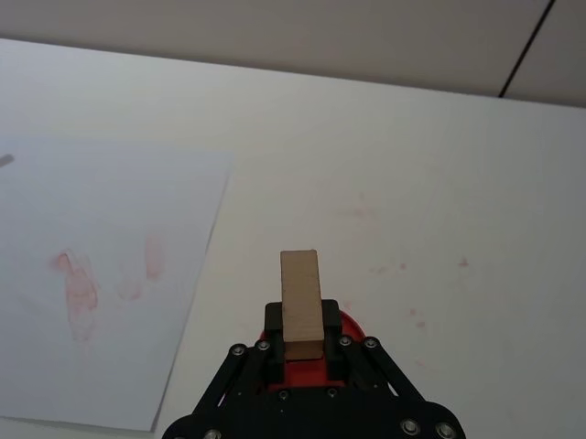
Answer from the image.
1. How much deeper does point column 363, row 41 sit in the image than the stamp near column 299, row 291 in cm? Digits only.
18.6
2. What distance separates point column 298, row 82 from the stamp near column 299, row 291 in cm? Digits only.
26.6
3. Does point column 307, row 15 appear deeper in the image than point column 179, row 190?
yes
4. From where the camera sits, does point column 298, row 82 lie nearer than point column 239, row 362?
no
5. What's the depth to point column 132, row 322 in cm? Digits only.
22.0
6. Please tell me the depth of point column 265, row 120 as seen from the camera. In cm, please. Digits only.
33.9
7. Quick check: how far is point column 307, row 15 from point column 179, row 190 in cm? Digits only.
20.9
8. how far is it point column 132, row 322 to point column 363, row 41
In cm, please. Digits only.
32.3
